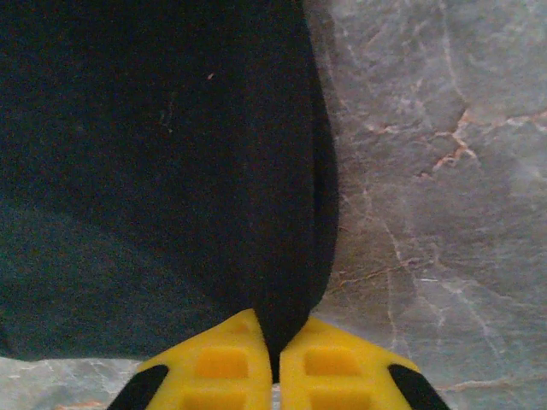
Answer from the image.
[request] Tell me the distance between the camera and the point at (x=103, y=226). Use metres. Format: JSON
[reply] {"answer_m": 0.107}
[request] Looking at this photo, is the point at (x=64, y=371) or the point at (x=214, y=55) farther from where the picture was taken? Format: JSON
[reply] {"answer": "point at (x=64, y=371)"}
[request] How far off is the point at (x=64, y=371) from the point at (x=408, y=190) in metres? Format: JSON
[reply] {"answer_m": 0.177}
